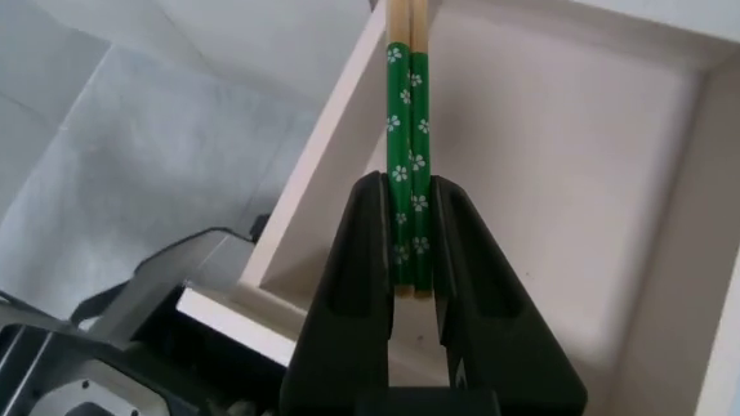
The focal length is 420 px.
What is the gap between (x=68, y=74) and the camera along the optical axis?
3.091 ft

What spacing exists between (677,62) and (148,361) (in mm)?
642

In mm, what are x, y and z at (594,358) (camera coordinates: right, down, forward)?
(210, 141, 391)

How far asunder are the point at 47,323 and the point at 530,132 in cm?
55.8

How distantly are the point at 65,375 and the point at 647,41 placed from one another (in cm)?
69.0

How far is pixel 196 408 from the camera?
42.1 cm

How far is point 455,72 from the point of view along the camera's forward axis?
18.86 inches

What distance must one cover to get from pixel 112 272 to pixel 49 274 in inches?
6.85

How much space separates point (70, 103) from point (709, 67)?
3.885ft

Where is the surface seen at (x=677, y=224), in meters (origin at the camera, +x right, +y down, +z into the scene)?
(0.268, 0.015, 0.362)

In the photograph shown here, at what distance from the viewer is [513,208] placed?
1.427 feet

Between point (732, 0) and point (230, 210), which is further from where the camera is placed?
point (230, 210)

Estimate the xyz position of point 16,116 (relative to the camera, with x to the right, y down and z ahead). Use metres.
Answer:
(-0.757, -0.196, 0.904)

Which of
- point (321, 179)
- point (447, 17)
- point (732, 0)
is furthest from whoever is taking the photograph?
point (447, 17)

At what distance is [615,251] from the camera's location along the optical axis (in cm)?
40.8

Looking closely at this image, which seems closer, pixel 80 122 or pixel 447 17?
pixel 447 17

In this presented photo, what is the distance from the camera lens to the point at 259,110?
911mm

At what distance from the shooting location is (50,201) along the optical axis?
1003mm

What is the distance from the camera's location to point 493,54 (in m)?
0.48

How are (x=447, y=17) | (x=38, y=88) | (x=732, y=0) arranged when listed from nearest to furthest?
(x=732, y=0), (x=447, y=17), (x=38, y=88)

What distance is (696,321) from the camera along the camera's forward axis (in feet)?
0.95

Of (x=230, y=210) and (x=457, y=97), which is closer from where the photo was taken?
(x=457, y=97)

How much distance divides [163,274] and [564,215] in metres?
0.57
